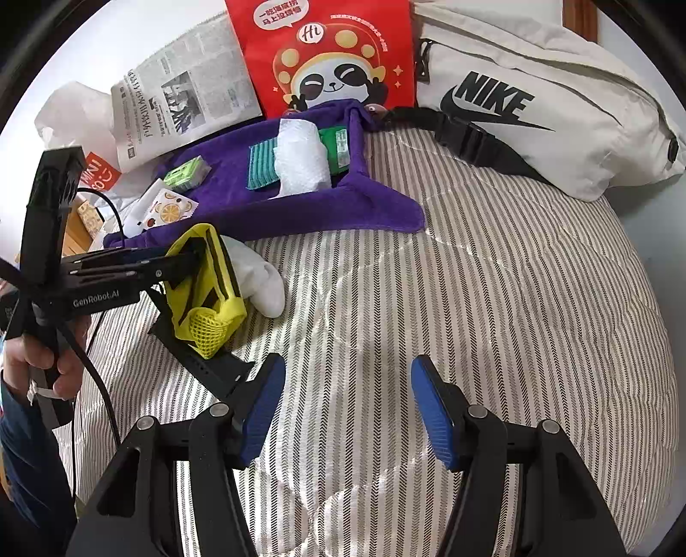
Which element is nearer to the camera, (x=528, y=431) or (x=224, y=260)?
(x=528, y=431)

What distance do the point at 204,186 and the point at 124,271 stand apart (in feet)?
0.76

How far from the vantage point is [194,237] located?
0.608 ft

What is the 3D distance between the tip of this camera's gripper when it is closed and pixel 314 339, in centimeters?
5.5

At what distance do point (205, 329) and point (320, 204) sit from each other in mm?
131

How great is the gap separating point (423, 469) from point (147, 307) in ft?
0.96

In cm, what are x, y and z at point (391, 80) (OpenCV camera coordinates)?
(5.8, -28.3, 26.7)

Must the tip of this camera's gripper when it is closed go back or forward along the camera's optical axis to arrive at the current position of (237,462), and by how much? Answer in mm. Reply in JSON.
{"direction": "back", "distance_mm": 70}

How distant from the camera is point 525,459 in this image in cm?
5.7

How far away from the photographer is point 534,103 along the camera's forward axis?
0.16 metres

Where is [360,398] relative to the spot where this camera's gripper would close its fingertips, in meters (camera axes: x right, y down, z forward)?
(0.006, 0.029, 0.024)

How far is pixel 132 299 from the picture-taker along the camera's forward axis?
123 millimetres

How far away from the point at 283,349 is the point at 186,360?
3.55 inches

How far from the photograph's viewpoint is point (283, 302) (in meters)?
0.20

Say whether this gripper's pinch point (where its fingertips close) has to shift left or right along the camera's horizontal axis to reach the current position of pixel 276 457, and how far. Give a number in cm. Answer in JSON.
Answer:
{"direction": "left", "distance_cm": 4.7}

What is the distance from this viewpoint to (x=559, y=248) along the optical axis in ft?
0.59

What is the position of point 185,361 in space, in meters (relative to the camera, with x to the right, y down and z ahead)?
(-0.135, 0.058, 0.183)

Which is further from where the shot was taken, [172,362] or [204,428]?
[172,362]

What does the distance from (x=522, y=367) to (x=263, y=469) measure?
0.18m

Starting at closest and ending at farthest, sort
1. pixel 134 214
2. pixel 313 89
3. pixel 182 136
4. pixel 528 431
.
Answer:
pixel 528 431, pixel 134 214, pixel 313 89, pixel 182 136

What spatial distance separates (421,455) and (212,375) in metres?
0.16

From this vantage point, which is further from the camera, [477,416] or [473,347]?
[473,347]

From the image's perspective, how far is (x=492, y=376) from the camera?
144 mm

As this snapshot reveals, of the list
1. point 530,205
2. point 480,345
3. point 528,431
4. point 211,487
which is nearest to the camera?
point 211,487

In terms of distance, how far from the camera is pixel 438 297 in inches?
7.02

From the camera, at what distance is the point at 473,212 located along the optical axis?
0.21 metres

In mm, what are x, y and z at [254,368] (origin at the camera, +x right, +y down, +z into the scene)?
(-68, 55, 175)
